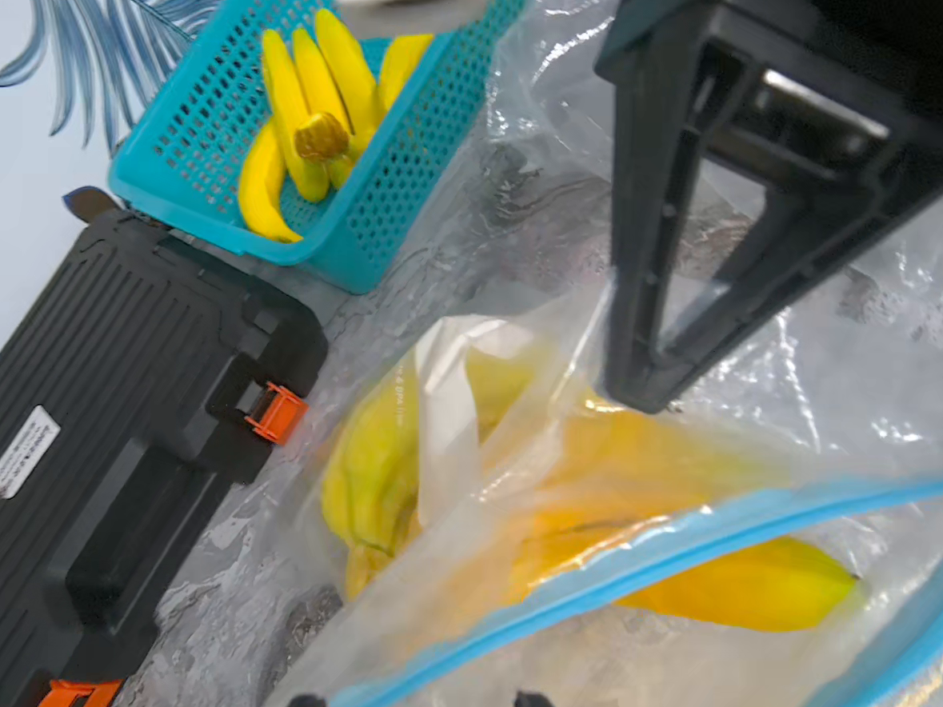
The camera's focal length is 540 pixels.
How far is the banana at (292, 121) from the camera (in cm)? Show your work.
Actual size ≈ 15.4 cm
Opposite edges: (267, 30), (314, 201)
Size in pixels = √((314 − 267)² + (201 − 30)²) = 177 px
Depth = focal length × actual size ÷ size in pixels = 540 × 15.4 ÷ 177 = 47.0 cm
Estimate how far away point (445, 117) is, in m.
0.409
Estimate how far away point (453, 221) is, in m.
0.428
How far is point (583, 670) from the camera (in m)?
0.289
